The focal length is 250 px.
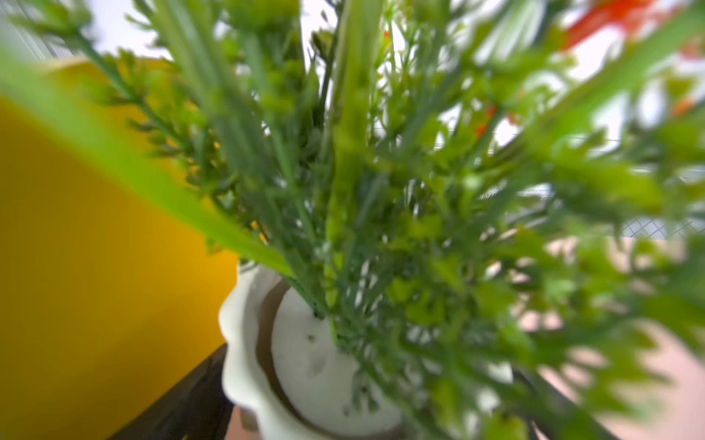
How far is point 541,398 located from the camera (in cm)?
6.5

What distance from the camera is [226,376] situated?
0.277 feet

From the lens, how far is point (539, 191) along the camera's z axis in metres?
0.061

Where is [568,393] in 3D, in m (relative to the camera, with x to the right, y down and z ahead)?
(0.049, 0.038, 0.057)

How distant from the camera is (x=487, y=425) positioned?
0.224ft

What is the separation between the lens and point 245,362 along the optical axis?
87 millimetres

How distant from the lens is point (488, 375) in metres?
0.070

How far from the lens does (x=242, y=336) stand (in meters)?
0.093

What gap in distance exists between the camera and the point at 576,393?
5.5 centimetres

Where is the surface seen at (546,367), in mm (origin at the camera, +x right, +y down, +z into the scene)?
(46, 34, 59)

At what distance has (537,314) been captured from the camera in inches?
2.37
